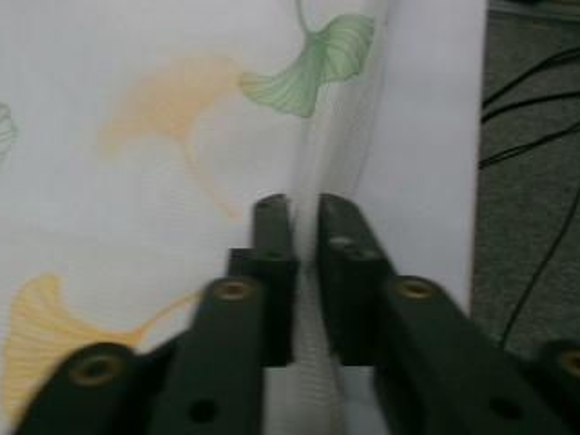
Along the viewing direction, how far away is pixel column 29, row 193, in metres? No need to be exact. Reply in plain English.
Measured from the camera, pixel column 29, row 193 is 0.14 metres away.
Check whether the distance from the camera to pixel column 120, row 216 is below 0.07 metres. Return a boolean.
False
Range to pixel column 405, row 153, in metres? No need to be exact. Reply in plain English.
As far as I can tell, pixel column 405, row 153 is 0.12 metres from the camera.
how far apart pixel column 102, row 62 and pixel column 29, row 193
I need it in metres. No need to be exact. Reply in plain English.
The straight-line distance between pixel column 102, row 62 and pixel column 29, row 193 is 0.06 metres.
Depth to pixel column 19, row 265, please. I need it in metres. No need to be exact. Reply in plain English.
From the viewpoint of this photo, pixel column 19, row 265 is 0.13 metres away.
